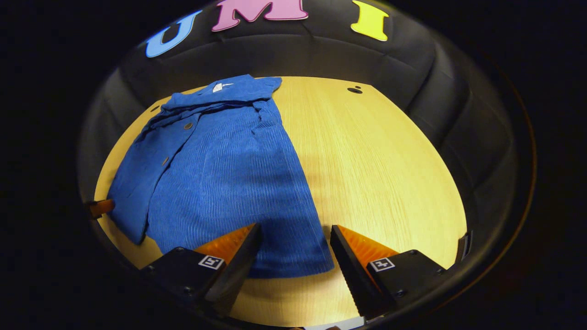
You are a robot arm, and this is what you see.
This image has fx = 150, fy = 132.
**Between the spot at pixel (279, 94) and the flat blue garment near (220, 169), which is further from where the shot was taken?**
spot at pixel (279, 94)

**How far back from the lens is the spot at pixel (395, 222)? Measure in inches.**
5.6

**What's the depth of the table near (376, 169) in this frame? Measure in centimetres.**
19.6

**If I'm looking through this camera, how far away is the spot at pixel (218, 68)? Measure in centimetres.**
39.4

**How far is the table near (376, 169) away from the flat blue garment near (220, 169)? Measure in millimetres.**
224

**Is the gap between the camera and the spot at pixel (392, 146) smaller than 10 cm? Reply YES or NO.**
NO

